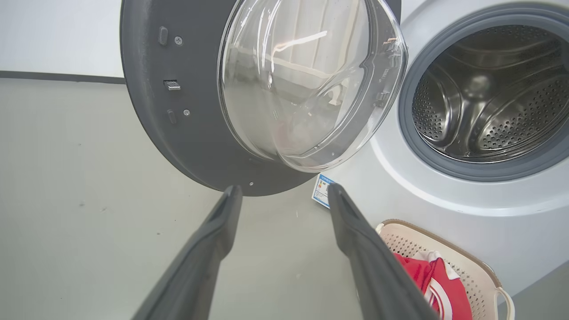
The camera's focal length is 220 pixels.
Depth of the point at column 309, row 248 minus depth of the point at column 199, row 80? A rough figure will do. 16 inches
So which is further, the point at column 142, row 35 or the point at column 232, row 301? the point at column 232, row 301
Quick check: how far is the point at column 494, row 114 from the point at column 199, row 80? A rough figure will do. 33 inches
Can you tell me which is farther away, the point at column 494, row 114 or the point at column 216, row 29? the point at column 494, row 114
What is the direct line distance between the point at column 309, row 248 and the point at column 142, row 35? A rough figure will do. 25 inches
